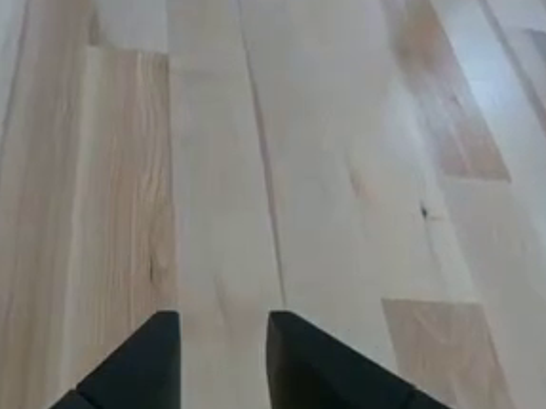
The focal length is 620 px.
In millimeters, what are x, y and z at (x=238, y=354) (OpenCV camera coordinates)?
(-13, 58, 235)

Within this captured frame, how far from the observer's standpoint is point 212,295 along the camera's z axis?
0.248 m

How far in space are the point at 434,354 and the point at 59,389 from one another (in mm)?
150

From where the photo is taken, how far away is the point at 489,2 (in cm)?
45.6

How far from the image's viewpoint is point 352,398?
0.242 feet

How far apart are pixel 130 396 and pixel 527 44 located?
0.424m

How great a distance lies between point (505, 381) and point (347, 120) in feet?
0.487

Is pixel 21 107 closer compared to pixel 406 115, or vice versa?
pixel 21 107

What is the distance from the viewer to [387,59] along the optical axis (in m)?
0.383

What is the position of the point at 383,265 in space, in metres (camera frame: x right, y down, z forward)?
(0.047, 0.027, 0.283)

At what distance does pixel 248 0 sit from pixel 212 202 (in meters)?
0.162

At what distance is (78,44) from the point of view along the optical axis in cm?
31.9

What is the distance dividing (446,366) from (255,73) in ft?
0.585

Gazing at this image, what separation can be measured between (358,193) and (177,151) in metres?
0.089

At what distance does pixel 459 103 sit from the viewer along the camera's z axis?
374 mm

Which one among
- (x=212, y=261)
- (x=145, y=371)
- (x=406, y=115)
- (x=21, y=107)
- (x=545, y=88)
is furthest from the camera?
(x=545, y=88)

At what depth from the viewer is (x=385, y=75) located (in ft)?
1.222

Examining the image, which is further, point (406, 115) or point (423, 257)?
point (406, 115)

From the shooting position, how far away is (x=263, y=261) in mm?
266

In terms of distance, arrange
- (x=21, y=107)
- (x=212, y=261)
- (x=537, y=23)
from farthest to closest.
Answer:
(x=537, y=23), (x=21, y=107), (x=212, y=261)

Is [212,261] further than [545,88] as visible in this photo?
No

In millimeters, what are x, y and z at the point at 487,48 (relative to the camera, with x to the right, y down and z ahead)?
(132, -97, 418)

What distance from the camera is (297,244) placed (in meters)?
0.277
